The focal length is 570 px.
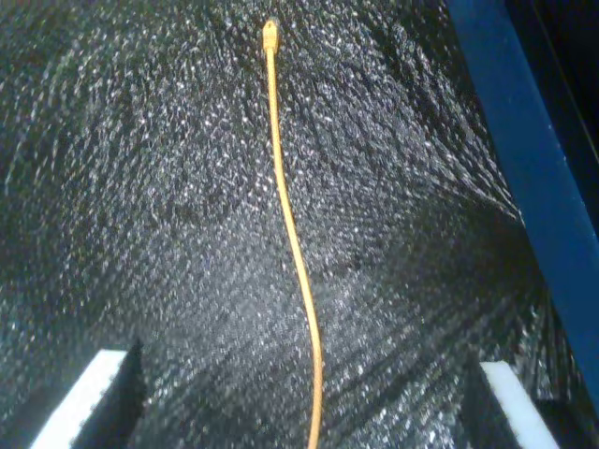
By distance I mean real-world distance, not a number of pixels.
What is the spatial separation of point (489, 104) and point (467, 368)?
0.23 meters

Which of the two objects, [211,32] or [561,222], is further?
[211,32]

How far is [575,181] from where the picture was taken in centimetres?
47.7

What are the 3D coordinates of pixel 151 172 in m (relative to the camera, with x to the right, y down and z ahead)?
(-0.126, -0.041, 0.465)

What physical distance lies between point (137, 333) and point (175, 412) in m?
0.07

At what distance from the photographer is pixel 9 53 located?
0.49m

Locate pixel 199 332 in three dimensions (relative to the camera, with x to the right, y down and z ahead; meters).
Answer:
(-0.080, 0.082, 0.427)

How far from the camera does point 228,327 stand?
428mm

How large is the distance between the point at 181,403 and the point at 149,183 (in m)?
0.17

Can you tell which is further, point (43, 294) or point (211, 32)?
point (211, 32)

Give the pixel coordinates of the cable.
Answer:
(291, 235)

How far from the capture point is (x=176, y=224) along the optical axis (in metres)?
0.45

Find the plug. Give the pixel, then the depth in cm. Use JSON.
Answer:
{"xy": [270, 32], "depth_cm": 50.3}

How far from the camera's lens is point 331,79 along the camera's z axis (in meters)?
0.49

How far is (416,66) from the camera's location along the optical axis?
496mm

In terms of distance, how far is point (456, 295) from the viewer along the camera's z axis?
437 mm

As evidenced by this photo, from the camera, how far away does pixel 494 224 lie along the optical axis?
457 mm

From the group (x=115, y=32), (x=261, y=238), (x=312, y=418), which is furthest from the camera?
(x=115, y=32)

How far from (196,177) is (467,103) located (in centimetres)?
23.7
